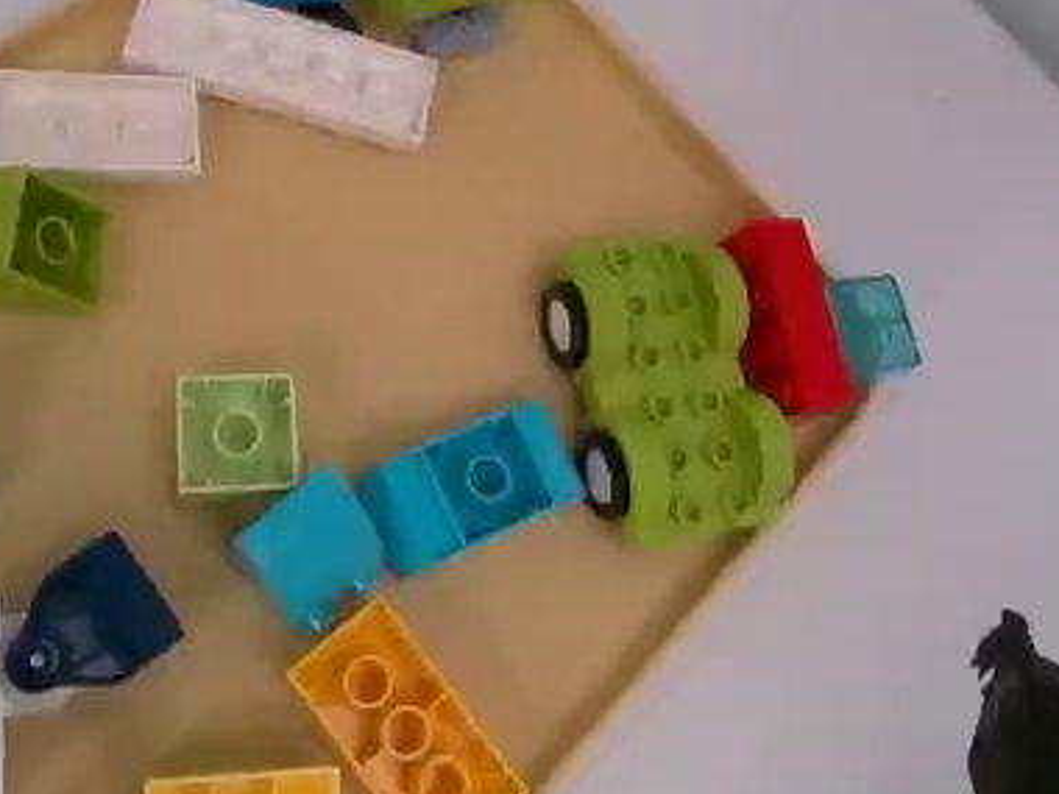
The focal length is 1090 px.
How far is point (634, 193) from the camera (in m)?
0.38
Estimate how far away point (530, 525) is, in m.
0.33
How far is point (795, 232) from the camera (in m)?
0.35
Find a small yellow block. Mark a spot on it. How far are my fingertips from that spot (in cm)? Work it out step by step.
Where the fingertips would meet: at (450, 717), depth ≈ 9.5 cm
Small yellow block: at (369, 681), depth ≈ 28.7 cm
Ahead = object depth - fingertip depth = 28.7 - 9.5 = 19.2 cm
Right of the fingertips ≈ -2.1 cm
Down from the fingertips ≈ 6.0 cm
Straight-line distance = sqrt(ahead^2 + right^2 + down^2) = sqrt(19.2^2 + (-2.1)^2 + 6.0^2) = 20.2 cm
